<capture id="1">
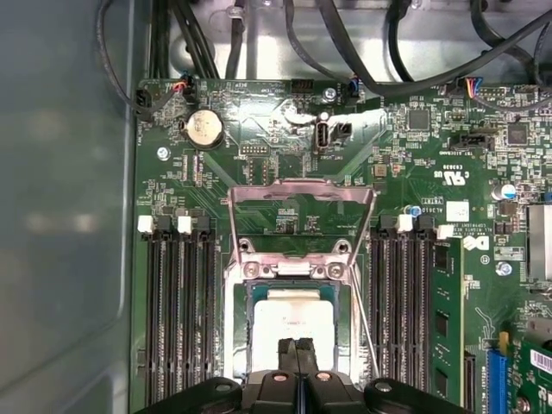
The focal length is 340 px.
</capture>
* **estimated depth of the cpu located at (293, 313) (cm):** 18.4
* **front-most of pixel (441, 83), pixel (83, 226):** pixel (83, 226)
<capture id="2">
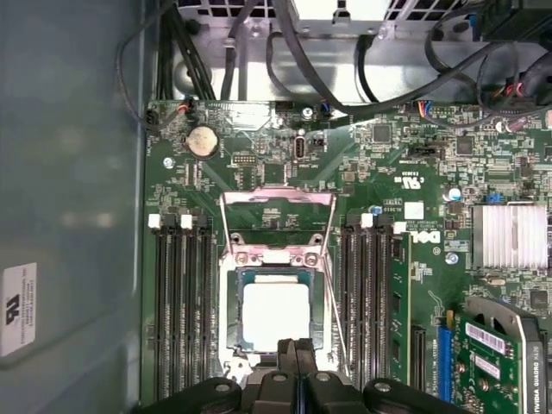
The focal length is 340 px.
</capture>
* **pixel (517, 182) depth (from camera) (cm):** 23.6
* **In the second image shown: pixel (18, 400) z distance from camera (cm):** 12.3
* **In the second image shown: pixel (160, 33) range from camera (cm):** 24.9
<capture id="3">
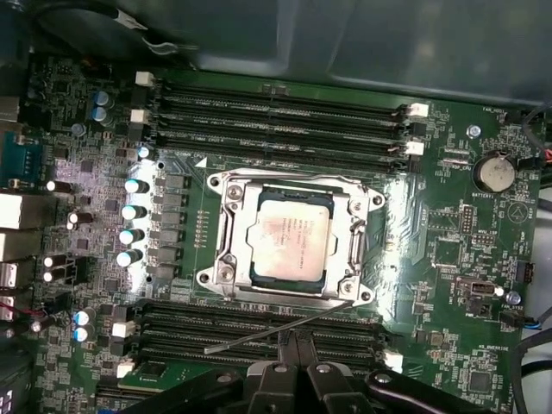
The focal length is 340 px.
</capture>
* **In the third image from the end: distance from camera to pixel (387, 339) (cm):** 19.0
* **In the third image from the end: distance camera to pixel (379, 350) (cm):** 19.1
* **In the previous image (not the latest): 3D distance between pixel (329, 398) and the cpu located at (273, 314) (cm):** 13.1
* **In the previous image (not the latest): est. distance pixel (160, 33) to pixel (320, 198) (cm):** 16.9
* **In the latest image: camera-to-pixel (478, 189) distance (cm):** 20.1
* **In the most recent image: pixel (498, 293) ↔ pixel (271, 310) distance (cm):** 12.8
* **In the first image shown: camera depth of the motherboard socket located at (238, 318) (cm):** 19.0
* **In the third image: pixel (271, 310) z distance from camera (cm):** 19.9
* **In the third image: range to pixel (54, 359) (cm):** 20.0
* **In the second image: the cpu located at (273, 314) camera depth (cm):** 22.4
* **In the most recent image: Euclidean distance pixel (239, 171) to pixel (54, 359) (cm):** 15.6
